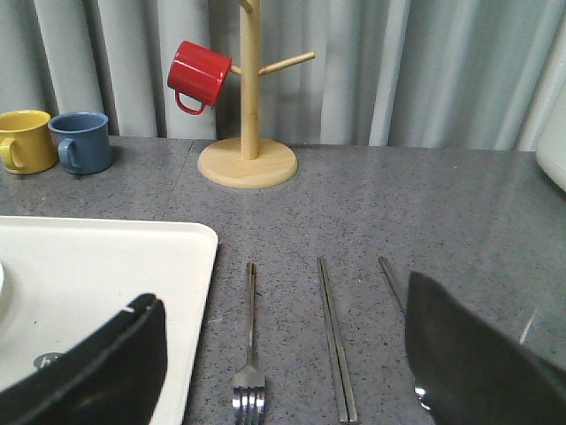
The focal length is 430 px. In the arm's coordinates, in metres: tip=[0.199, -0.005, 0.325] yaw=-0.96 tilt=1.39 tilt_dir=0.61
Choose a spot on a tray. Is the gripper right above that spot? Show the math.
Tray: at (106, 265)
Going straight down, the gripper lands: below the image
Gap right in the image ≈ -0.186 m
Gap up in the image ≈ 0.271 m
Image right, in the arm's axes = (cos(yaw), sin(yaw)) = (cos(-0.96), sin(-0.96)) = (0.574, -0.819)
Image up, in the arm's axes = (-sin(yaw), cos(yaw)) = (0.819, 0.574)
Move = gap right × image right + gap up × image up = -0.186 × (0.574, -0.819) + 0.271 × (0.819, 0.574) = (0.115, 0.308) m
New position = tip + move = (0.199, -0.005) + (0.115, 0.308) = (0.314, 0.303) m
Length of the move = √(0.115² + 0.308²) = 0.329 m
Lined up (within 0.02 m)? 0.329 ≥ 0.02, so no
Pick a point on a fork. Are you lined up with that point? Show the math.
Fork: at (249, 336)
Going straight down, the gripper lands: below the image
Gap right in the image ≈ -0.033 m
Gap up in the image ≈ 0.186 m
Image right, in the arm's axes = (cos(yaw), sin(yaw)) = (cos(-0.96), sin(-0.96)) = (0.574, -0.819)
Image up, in the arm's axes = (-sin(yaw), cos(yaw)) = (0.819, 0.574)
Move = gap right × image right + gap up × image up = -0.033 × (0.574, -0.819) + 0.186 × (0.819, 0.574) = (0.133, 0.134) m
New position = tip + move = (0.199, -0.005) + (0.133, 0.134) = (0.332, 0.129) m
Length of the move = √(0.133² + 0.134²) = 0.189 m
Lined up (within 0.02 m)? 0.189 ≥ 0.02, so no
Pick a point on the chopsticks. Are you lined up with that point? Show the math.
Chopsticks: at (334, 341)
Going straight down, the gripper lands: below the image
Gap right in the image ≈ 0.042 m
Gap up in the image ≈ 0.183 m
Image right, in the arm's axes = (cos(yaw), sin(yaw)) = (cos(-0.96), sin(-0.96)) = (0.574, -0.819)
Image up, in the arm's axes = (-sin(yaw), cos(yaw)) = (0.819, 0.574)
Move = gap right × image right + gap up × image up = 0.042 × (0.574, -0.819) + 0.183 × (0.819, 0.574) = (0.174, 0.071) m
New position = tip + move = (0.199, -0.005) + (0.174, 0.071) = (0.373, 0.066) m
Length of the move = √(0.174² + 0.071²) = 0.188 m
Lined up (within 0.02 m)? 0.188 ≥ 0.02, so no
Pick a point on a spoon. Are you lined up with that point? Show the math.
Spoon: at (389, 279)
Going straight down, the gripper lands: below the image
Gap right in the image ≈ 0.107 m
Gap up in the image ≈ 0.264 m
Image right, in the arm's axes = (cos(yaw), sin(yaw)) = (cos(-0.96), sin(-0.96)) = (0.574, -0.819)
Image up, in the arm's axes = (-sin(yaw), cos(yaw)) = (0.819, 0.574)
Move = gap right × image right + gap up × image up = 0.107 × (0.574, -0.819) + 0.264 × (0.819, 0.574) = (0.278, 0.064) m
New position = tip + move = (0.199, -0.005) + (0.278, 0.064) = (0.477, 0.059) m
Length of the move = √(0.278² + 0.064²) = 0.285 m
Lined up (within 0.02 m)? 0.285 ≥ 0.02, so no
